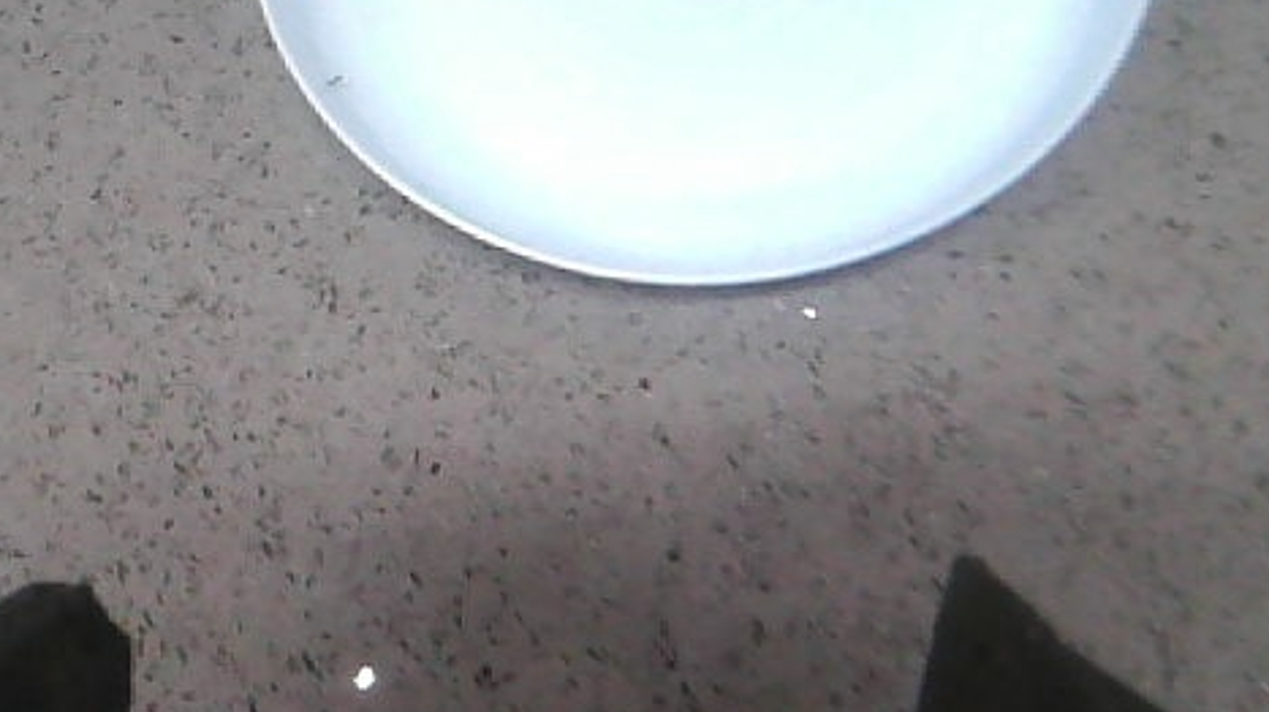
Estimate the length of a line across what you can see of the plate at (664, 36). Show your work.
True size ≈ 16.8 cm
Opposite edges: (275, 38), (1131, 38)
Size in the image = 1131 − 275 = 856 px
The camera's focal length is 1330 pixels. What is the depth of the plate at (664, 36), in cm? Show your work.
Depth = focal length × true size / size in the image = 1330 × 16.8 / 856 = 26.1 cm
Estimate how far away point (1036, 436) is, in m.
0.250
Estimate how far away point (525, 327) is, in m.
0.268
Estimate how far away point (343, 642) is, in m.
0.248
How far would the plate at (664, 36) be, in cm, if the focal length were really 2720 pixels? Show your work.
Depth = focal length × true size / size in the image = 2720 × 16.8 / 856 = 53.4 cm
